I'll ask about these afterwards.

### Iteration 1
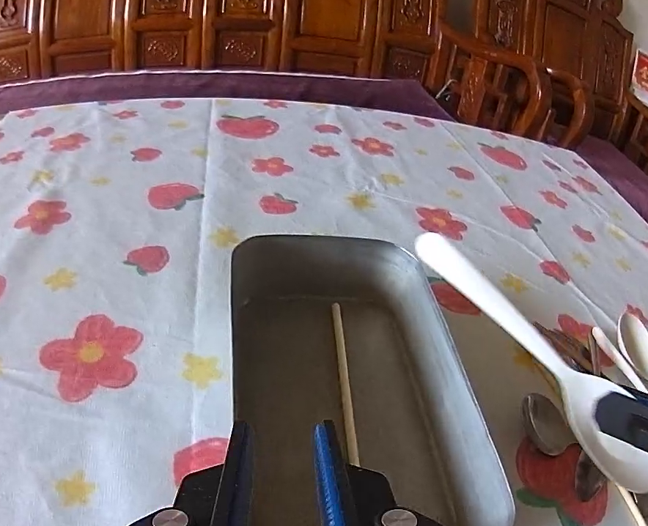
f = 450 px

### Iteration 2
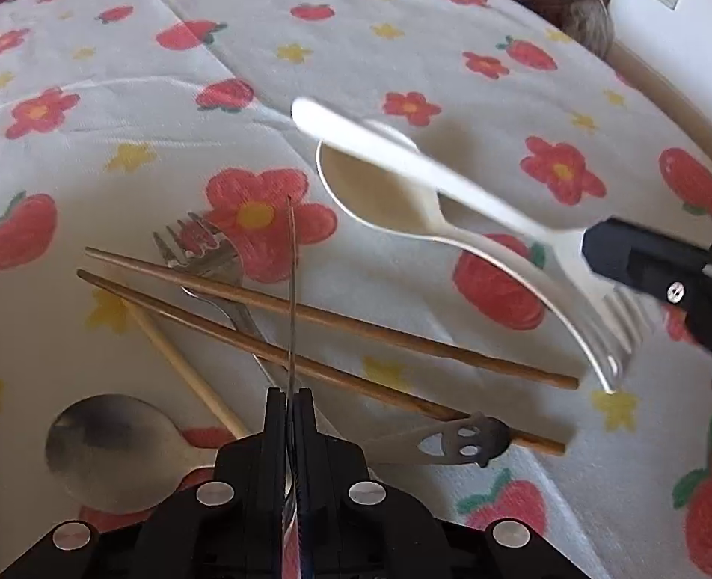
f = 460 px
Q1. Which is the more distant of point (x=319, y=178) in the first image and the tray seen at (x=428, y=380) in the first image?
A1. point (x=319, y=178) in the first image

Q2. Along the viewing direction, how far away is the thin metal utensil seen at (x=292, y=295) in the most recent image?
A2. 18.4 cm

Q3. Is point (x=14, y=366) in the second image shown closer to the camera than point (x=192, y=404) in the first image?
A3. yes

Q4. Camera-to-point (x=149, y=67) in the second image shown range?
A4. 26.6 cm

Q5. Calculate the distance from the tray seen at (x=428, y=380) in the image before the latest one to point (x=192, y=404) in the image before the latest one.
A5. 14.3 cm

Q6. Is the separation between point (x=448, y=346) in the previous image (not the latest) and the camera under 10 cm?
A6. no

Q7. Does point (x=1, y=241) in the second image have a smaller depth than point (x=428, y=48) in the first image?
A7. yes

